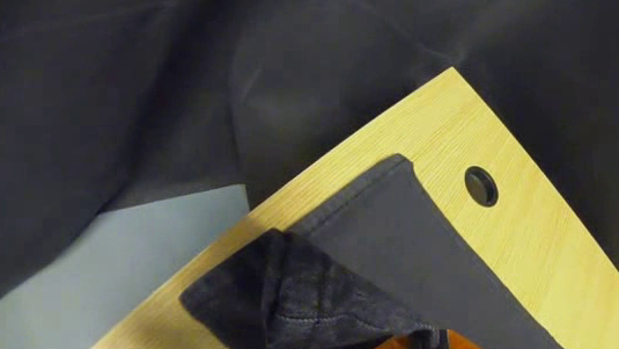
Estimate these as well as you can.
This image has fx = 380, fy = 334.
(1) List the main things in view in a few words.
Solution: Wood-grain surface, round hole, dark fabric, orange item
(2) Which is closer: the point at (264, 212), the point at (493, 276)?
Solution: the point at (264, 212)
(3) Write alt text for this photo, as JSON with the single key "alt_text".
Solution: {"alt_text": "Dark fabric lying on a pale yellow wood-grain surface with a round hole near its corner"}
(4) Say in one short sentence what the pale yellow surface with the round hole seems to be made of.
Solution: It seems to be made of wood or a wood-look laminate.
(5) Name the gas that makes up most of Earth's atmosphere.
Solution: Nitrogen
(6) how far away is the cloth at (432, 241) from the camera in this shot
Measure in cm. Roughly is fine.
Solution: Around 33 cm.
